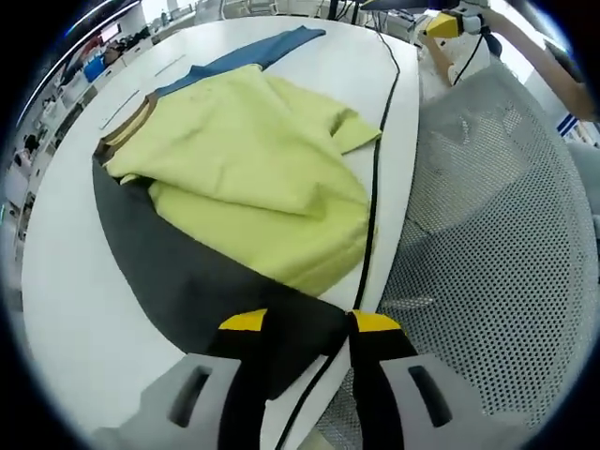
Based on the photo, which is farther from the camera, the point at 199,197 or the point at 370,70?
the point at 370,70

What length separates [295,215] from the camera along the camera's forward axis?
15.1 cm

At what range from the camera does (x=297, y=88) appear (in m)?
0.212

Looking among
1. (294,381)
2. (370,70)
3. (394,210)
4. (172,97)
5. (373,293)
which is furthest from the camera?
(370,70)

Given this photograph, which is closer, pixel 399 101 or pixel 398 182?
pixel 398 182

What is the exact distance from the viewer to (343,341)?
0.126 meters

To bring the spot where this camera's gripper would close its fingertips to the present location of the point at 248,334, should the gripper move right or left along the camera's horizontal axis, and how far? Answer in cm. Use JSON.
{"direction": "left", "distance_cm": 2.5}

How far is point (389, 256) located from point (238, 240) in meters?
0.122

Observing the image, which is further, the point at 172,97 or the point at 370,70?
the point at 370,70

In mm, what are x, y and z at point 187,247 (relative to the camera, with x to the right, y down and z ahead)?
(-95, 16, 132)

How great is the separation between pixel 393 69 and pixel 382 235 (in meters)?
0.350

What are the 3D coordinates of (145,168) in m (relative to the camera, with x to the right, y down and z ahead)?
(-0.162, -0.059, 0.139)

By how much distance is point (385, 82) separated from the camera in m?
0.244

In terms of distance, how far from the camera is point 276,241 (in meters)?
0.143

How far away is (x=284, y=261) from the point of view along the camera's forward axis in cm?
13.0

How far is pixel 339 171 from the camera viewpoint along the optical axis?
148 millimetres

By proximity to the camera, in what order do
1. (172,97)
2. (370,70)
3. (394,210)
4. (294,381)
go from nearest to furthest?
(294,381), (394,210), (172,97), (370,70)

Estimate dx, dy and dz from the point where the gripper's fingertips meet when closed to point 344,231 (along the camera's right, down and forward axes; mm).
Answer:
(27, -48, 15)

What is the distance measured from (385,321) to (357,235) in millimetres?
68

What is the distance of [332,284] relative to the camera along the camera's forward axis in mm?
143

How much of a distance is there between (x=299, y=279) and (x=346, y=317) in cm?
4.3

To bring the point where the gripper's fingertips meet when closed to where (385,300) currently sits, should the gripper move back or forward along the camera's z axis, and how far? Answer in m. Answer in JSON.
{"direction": "forward", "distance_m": 0.030}

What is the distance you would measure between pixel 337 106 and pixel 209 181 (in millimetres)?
158

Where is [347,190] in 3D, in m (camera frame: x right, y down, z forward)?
(0.029, -0.028, 0.147)

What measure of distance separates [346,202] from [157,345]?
0.206 m

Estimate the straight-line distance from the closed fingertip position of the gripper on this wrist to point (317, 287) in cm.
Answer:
1.8

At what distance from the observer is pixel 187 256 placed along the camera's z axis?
0.127m
